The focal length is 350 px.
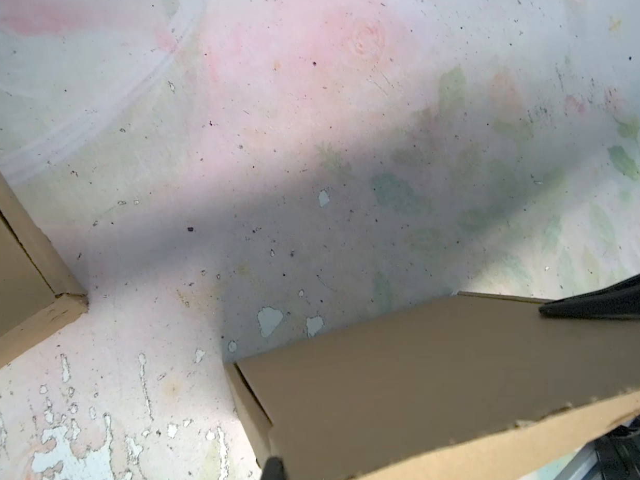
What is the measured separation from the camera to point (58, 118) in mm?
226

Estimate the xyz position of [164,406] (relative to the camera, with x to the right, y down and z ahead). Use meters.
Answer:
(-0.105, 0.105, 0.218)

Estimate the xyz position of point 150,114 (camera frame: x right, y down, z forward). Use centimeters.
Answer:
(-12.4, -8.4, 24.9)

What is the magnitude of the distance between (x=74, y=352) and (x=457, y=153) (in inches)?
13.63

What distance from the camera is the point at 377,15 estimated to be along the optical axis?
0.339 m

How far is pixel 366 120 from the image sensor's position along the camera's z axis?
0.315 m

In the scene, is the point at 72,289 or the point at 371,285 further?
the point at 371,285

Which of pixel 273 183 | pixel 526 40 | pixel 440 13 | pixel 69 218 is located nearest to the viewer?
pixel 69 218

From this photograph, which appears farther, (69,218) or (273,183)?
(273,183)

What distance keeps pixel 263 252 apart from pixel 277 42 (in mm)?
164

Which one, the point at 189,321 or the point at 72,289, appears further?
the point at 189,321

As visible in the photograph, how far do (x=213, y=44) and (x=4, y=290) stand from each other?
8.42 inches

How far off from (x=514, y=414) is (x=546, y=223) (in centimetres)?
31.3

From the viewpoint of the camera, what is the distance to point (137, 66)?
0.252 meters

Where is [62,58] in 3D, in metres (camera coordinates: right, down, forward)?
(-0.179, -0.117, 0.234)

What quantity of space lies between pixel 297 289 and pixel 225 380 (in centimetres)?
8.1

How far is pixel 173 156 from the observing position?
250 millimetres

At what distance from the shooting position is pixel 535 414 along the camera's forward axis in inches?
4.30

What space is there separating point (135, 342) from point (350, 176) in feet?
0.664

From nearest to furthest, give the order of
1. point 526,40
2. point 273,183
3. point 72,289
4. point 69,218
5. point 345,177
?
point 72,289 → point 69,218 → point 273,183 → point 345,177 → point 526,40

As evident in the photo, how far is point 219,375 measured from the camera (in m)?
0.234

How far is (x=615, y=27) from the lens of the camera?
0.460 m

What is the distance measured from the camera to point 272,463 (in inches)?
3.33
